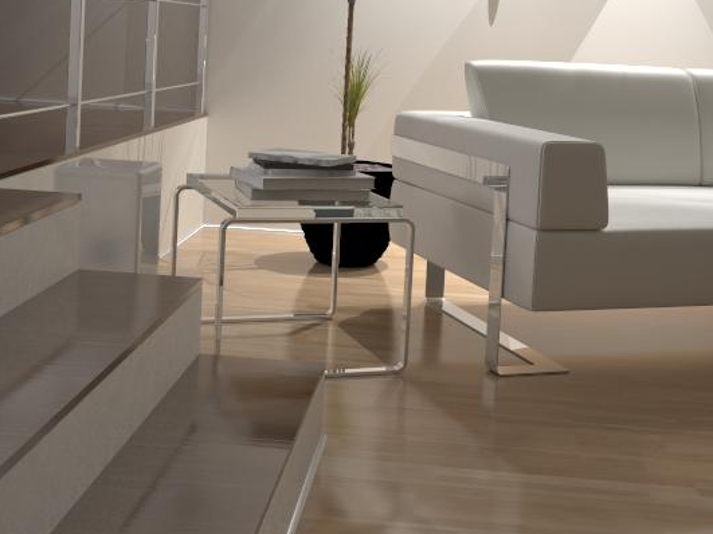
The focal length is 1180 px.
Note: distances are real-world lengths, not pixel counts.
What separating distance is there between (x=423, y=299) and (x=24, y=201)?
1.66 metres

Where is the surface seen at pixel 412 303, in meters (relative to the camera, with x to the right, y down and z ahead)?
(0.17, 0.11, 3.55)

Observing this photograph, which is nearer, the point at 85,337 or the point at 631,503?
the point at 85,337

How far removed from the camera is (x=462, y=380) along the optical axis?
281 cm

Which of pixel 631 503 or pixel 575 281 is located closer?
pixel 631 503

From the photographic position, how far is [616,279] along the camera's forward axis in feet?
9.00

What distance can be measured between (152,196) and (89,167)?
161 millimetres

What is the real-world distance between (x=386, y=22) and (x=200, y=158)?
891 millimetres

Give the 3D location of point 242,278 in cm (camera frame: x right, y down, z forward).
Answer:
(-36, 3, 377)

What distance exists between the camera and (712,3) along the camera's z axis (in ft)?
14.2

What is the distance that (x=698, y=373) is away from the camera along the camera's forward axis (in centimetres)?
297

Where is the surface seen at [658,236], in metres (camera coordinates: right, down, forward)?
(0.71, -0.07, 2.77)

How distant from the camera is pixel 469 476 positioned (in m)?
2.22

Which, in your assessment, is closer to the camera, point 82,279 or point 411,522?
point 411,522

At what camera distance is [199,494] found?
1684 millimetres

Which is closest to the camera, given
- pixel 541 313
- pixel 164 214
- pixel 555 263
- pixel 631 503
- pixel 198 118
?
pixel 631 503

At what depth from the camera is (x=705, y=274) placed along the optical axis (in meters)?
2.82

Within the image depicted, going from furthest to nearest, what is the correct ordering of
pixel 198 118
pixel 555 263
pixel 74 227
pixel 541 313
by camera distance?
1. pixel 198 118
2. pixel 541 313
3. pixel 555 263
4. pixel 74 227

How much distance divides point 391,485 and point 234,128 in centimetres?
265

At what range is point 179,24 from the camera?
453 centimetres

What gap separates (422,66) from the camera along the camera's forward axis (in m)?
4.48

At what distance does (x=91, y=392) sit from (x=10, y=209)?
565mm

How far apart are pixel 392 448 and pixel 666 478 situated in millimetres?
514
